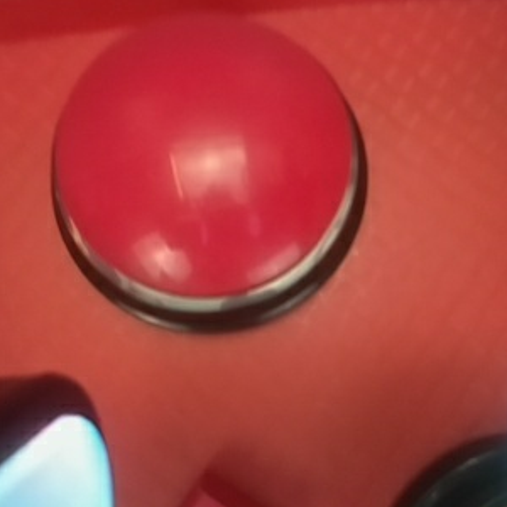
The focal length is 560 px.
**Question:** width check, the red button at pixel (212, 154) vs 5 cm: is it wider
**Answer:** yes

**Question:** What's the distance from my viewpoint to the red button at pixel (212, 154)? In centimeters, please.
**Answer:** roughly 12.6 cm

